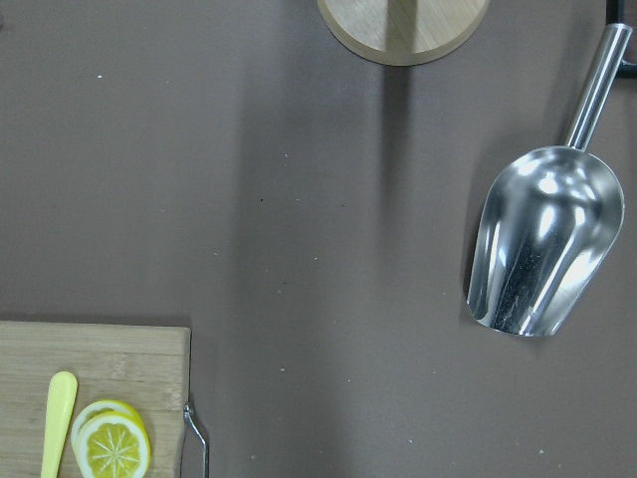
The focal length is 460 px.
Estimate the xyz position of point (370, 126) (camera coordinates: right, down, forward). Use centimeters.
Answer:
(4.3, -9.4, 39.0)

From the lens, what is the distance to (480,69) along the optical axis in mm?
387

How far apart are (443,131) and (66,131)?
1.077 feet

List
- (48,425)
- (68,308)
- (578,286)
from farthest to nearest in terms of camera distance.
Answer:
(68,308) > (48,425) > (578,286)

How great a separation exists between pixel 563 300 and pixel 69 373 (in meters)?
0.390

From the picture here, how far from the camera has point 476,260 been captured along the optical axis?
1.159 ft

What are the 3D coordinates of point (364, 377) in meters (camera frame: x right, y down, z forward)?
(0.037, 0.115, 0.377)

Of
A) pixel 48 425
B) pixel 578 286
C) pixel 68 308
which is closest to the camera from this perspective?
pixel 578 286

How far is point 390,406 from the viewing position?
375mm

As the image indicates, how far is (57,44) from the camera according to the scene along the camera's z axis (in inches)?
16.21

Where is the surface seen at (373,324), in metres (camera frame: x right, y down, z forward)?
(0.045, 0.071, 0.379)

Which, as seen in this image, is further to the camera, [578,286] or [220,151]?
[220,151]

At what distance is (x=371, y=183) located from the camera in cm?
38.7

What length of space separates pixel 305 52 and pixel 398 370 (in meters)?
0.280

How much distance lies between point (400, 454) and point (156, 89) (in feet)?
1.217

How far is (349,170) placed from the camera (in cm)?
38.8

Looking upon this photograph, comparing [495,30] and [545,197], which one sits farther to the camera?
[495,30]

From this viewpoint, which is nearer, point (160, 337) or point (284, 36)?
point (160, 337)

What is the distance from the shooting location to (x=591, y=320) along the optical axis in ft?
1.210

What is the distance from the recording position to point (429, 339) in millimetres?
376

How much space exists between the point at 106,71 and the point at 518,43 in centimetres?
35.6

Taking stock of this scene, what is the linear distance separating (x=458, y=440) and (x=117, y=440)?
26.7 cm

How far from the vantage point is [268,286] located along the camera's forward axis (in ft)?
1.270
